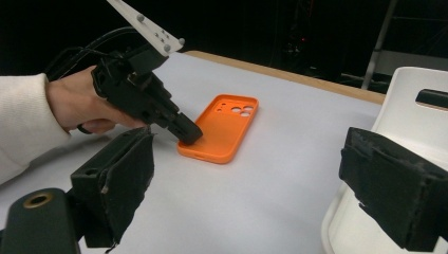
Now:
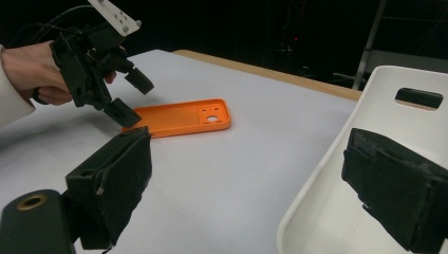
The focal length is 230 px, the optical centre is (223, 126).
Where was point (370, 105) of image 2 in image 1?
[390, 106]
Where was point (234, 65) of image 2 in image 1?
[246, 65]
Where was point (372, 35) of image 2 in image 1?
[382, 35]
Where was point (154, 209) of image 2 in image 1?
[180, 206]
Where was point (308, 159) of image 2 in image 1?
[327, 159]
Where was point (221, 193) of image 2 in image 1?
[244, 191]
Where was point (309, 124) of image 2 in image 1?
[326, 125]
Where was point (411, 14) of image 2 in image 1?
[422, 13]
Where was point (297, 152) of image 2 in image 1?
[316, 153]
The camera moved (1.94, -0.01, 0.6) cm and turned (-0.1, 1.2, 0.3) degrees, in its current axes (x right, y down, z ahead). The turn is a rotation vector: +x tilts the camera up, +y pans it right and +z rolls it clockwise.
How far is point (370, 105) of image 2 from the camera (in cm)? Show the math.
In image 1: (390, 106)
Lens distortion: small
Without the rotation = (390, 106) rotated by (0.1, -1.2, -0.3) degrees = (383, 105)
Shift in x = 383 - 370 = 13 px
Pixels from centre = 383 - 223 = 160 px
Depth = (focal length * move right - pixels from centre * move ahead) / shift = (230 * 1.94 - 160 * 0.6) / 13 = (446.2 - 96) / 13 = 350.2 / 13 = 26.9 cm
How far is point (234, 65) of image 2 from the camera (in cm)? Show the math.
In image 1: (246, 65)
Lens distortion: small
Without the rotation = (246, 65) rotated by (0.1, -1.2, -0.3) degrees = (241, 65)
Shift in x = 241 - 234 = 7 px, too small to triangulate
Depth ~ 61.0 cm
